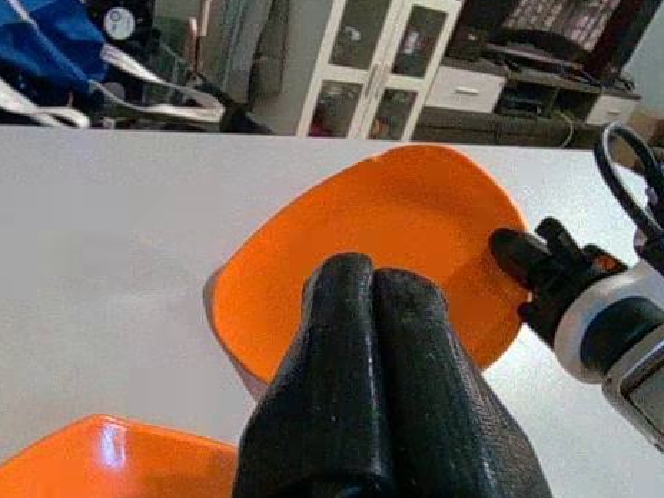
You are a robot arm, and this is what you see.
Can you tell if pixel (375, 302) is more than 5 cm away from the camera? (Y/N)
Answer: Y
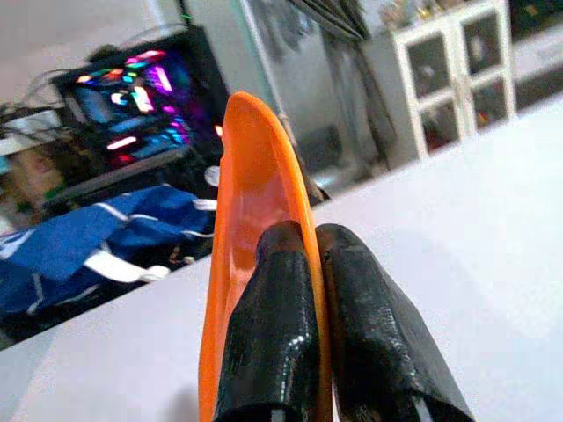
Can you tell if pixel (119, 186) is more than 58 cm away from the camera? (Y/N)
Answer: Y
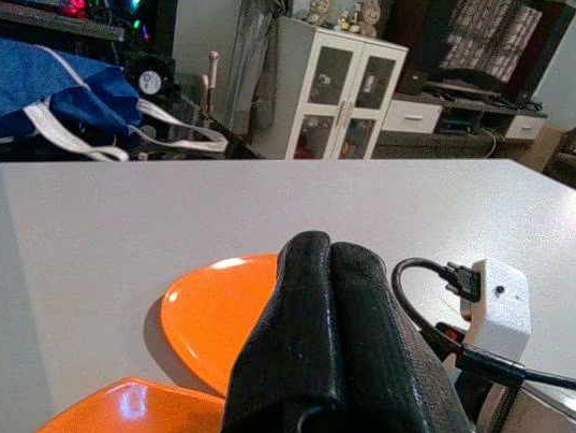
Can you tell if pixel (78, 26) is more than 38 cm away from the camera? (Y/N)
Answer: Y
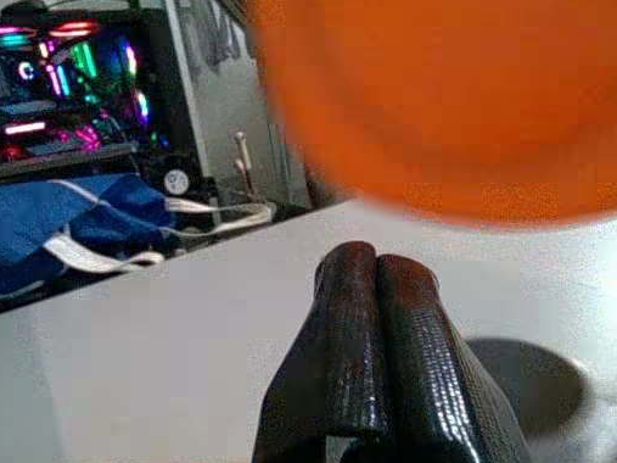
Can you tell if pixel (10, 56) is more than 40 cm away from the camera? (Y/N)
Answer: Y
